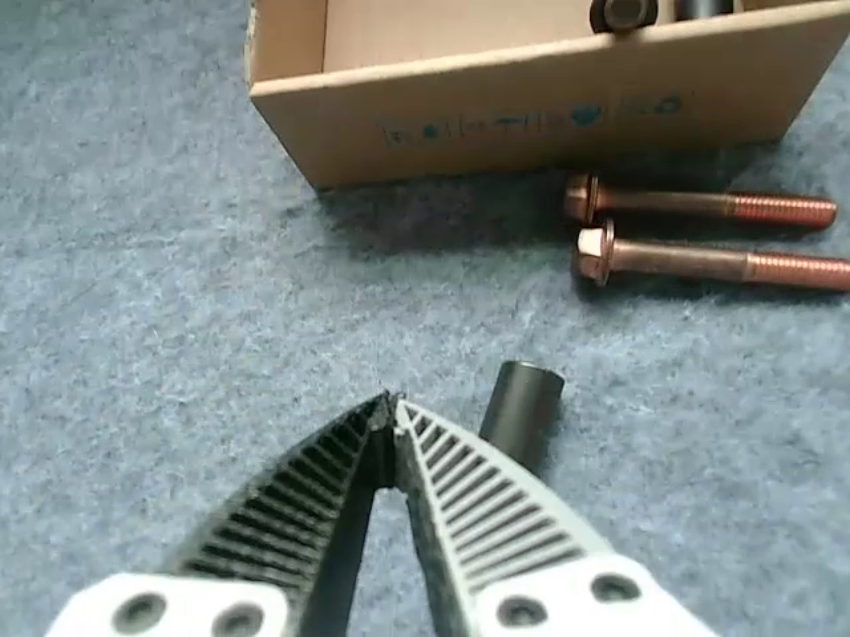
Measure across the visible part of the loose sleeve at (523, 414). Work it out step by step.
Actual span ≈ 1.7 cm
Opposite edges: (489, 403), (553, 425)
Span in the image = √((553 − 489)² + (425 − 403)²) = 68 px
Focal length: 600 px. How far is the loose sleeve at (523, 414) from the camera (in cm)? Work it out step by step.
Depth = focal length × actual span / span in the image = 600 × 1.7 / 68 = 15.0 cm
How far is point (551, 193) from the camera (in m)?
0.19
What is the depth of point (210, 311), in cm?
20.0
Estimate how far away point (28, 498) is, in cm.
18.9
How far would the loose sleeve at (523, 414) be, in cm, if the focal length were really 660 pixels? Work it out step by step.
Depth = focal length × actual span / span in the image = 660 × 1.7 / 68 = 16.5 cm
